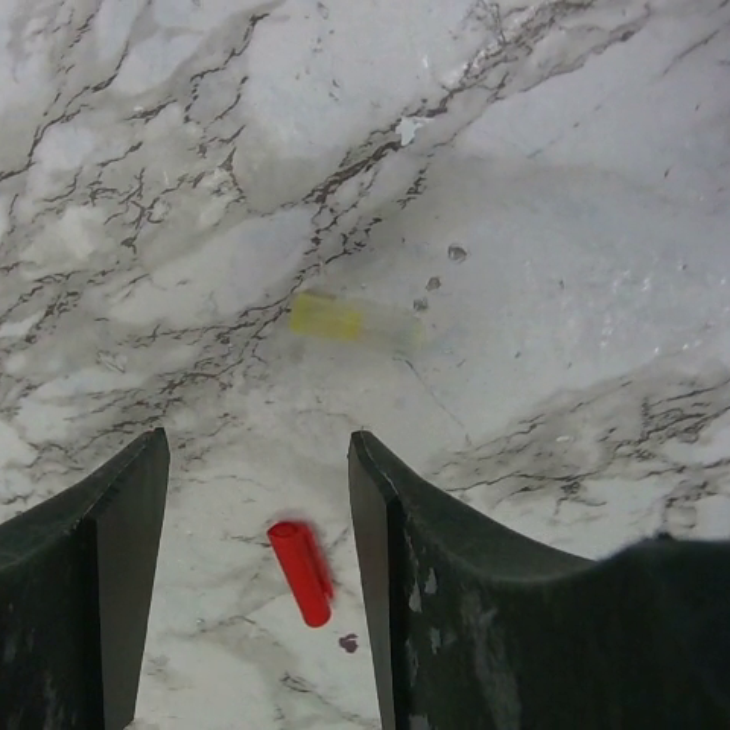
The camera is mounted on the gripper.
For the fingers to line up with the red cap at x=301, y=571, the hand should shift 14mm to the right.
With respect to the gripper tips, the lateral displacement of the yellow cap at x=324, y=318 is 20mm to the right.
